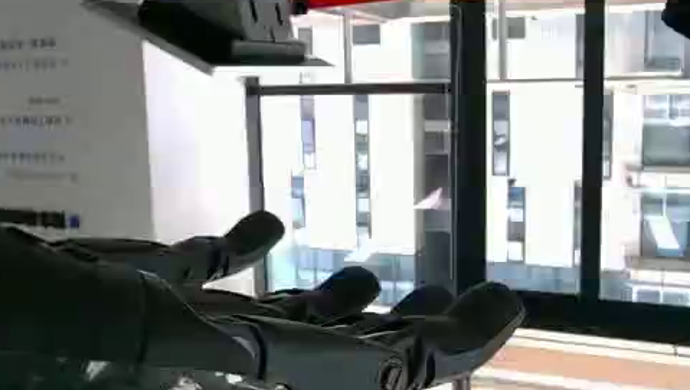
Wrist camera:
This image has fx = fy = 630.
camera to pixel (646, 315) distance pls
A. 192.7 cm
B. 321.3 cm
B
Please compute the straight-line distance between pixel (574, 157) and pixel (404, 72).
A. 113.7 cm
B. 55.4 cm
A
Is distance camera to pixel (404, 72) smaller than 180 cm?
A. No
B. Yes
A
